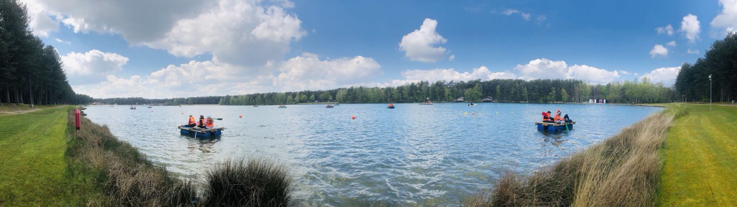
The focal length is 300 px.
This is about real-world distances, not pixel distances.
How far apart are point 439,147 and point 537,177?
10.1 metres

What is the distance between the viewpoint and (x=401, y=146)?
702 inches

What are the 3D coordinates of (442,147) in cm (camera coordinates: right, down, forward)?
(426, 253, 1727)

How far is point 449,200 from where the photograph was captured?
8352mm

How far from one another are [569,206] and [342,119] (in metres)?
39.5

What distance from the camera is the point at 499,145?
18.1 metres

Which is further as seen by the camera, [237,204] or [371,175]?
[371,175]

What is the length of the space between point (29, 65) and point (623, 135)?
61784 mm

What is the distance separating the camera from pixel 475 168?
1193 centimetres

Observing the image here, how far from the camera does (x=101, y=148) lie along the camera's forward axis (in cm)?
1168

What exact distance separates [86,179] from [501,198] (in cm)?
995

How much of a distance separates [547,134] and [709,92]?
72.4 m

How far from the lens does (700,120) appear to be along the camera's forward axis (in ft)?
63.4

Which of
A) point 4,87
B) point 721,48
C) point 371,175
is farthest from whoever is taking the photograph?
point 721,48

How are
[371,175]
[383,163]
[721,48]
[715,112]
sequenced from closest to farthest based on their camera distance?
[371,175] → [383,163] → [715,112] → [721,48]

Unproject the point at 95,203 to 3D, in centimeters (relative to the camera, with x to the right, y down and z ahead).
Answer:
(-515, 188, 564)

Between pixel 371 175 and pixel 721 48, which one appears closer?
pixel 371 175

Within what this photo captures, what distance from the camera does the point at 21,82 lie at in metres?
40.3

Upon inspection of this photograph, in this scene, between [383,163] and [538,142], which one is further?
[538,142]

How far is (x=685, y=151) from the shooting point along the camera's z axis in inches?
400

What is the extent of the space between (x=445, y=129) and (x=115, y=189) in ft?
81.9

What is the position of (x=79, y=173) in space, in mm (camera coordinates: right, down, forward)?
(-7633, 1856, 7904)

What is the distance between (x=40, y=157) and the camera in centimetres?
904
